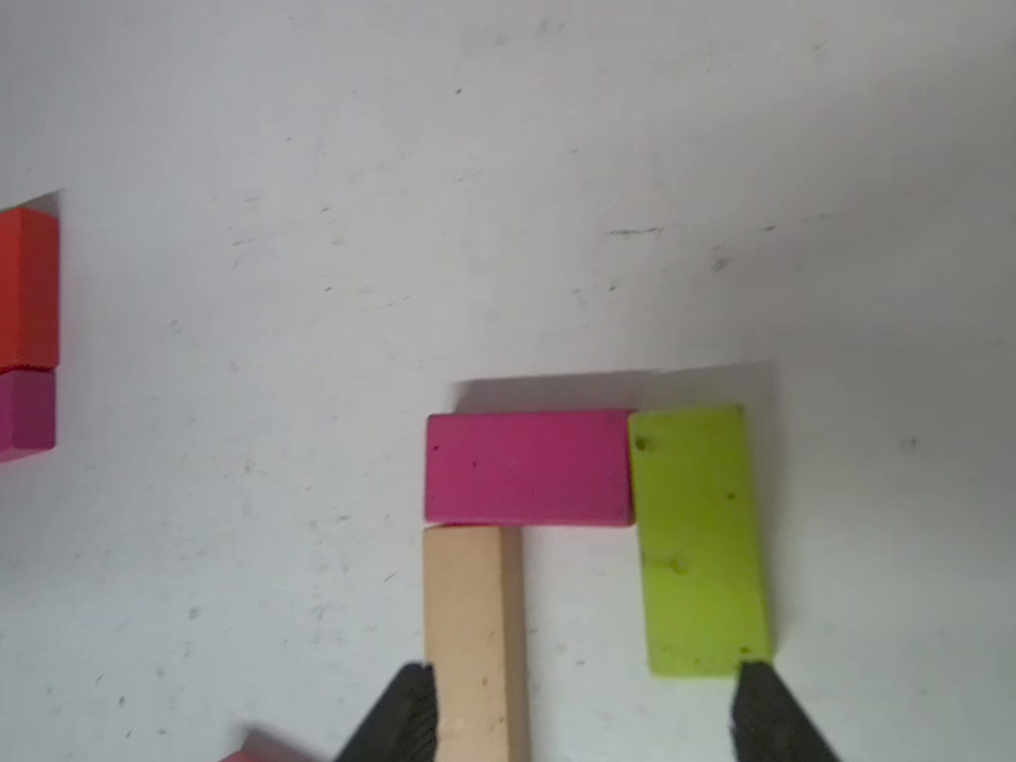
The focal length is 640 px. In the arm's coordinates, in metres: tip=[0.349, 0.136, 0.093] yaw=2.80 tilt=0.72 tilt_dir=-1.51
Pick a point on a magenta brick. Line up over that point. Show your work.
Magenta brick: pixel (525, 466)
Where the gripper would land: (676, 608)
Gap right in the image ≈ -0.040 m
Gap up in the image ≈ 0.031 m
Image right, in the arm's axes = (cos(yaw), sin(yaw)) = (cos(2.80), sin(2.80)) = (-0.942, 0.335)
Image up, in the arm's axes = (-sin(yaw), cos(yaw)) = (-0.335, -0.942)
Move = gap right * image right + gap up * image up = -0.040 * (-0.942, 0.335) + 0.031 * (-0.335, -0.942) = (0.027, -0.043) m
Target = tip + move = (0.349, 0.136) + (0.027, -0.043) = (0.376, 0.093) m
Distance to move = sqrt(0.027^2 + (-0.043)^2) = 0.051 m
Already lined up (within 0.02 m)? 0.051 >= 0.02, so no
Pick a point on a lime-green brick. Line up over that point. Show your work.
Lime-green brick: pixel (705, 541)
Where the gripper would land: (676, 608)
Gap right in the image ≈ 0.008 m
Gap up in the image ≈ 0.014 m
Image right, in the arm's axes = (cos(yaw), sin(yaw)) = (cos(2.80), sin(2.80)) = (-0.942, 0.335)
Image up, in the arm's axes = (-sin(yaw), cos(yaw)) = (-0.335, -0.942)
Move = gap right * image right + gap up * image up = 0.008 * (-0.942, 0.335) + 0.014 * (-0.335, -0.942) = (-0.012, -0.011) m
Target = tip + move = (0.349, 0.136) + (-0.012, -0.011) = (0.337, 0.125) m
Distance to move = sqrt((-0.012)^2 + (-0.011)^2) = 0.016 m
Already lined up (within 0.02 m)? 0.016 < 0.02, so yes
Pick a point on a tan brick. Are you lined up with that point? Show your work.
Tan brick: pixel (478, 687)
Where the gripper would land: (676, 608)
Gap right in the image ≈ -0.053 m
Gap up in the image ≈ -0.022 m
Image right, in the arm's axes = (cos(yaw), sin(yaw)) = (cos(2.80), sin(2.80)) = (-0.942, 0.335)
Image up, in the arm's axes = (-sin(yaw), cos(yaw)) = (-0.335, -0.942)
Move = gap right * image right + gap up * image up = -0.053 * (-0.942, 0.335) + (-0.022) * (-0.335, -0.942) = (0.057, 0.003) m
Target = tip + move = (0.349, 0.136) + (0.057, 0.003) = (0.406, 0.139) m
Distance to move = sqrt(0.057^2 + 0.003^2) = 0.057 m
Lined up (within 0.02 m)? 0.057 >= 0.02, so no
